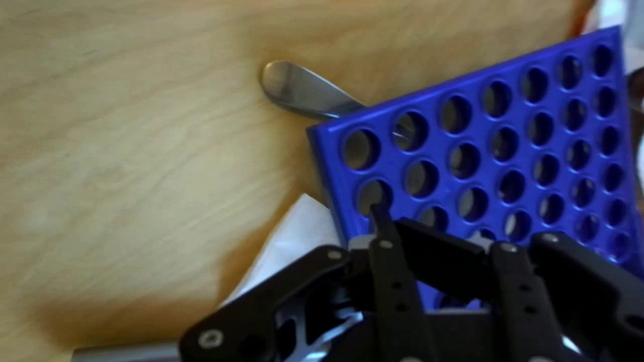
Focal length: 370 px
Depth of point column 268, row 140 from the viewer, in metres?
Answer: 0.230 metres or so.
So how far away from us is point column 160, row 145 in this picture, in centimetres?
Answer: 20.9 centimetres, roughly.
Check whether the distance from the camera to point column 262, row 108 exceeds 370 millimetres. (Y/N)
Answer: N.
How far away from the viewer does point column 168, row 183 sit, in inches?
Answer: Point column 168, row 183 sits about 8.5 inches away.
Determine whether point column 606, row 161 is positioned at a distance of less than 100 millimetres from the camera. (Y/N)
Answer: N.
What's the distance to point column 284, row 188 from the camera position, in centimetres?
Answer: About 24.3 centimetres.
